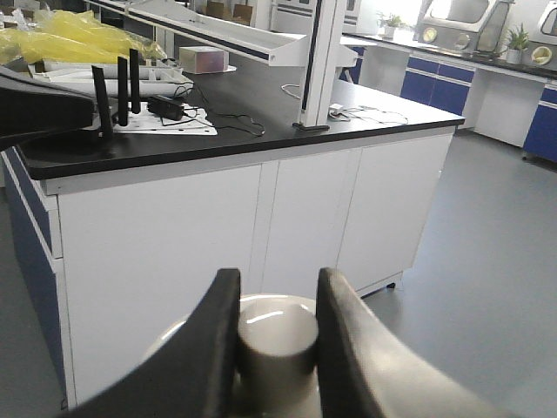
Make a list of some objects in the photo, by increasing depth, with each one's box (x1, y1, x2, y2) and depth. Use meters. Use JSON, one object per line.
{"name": "black power adapter", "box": [147, 95, 184, 121], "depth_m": 1.173}
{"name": "yellow plastic bag", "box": [0, 29, 118, 64], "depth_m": 1.412}
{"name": "yellow plastic bag", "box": [39, 10, 166, 59], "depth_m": 1.551}
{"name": "small cardboard box", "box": [178, 46, 229, 74], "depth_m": 1.801}

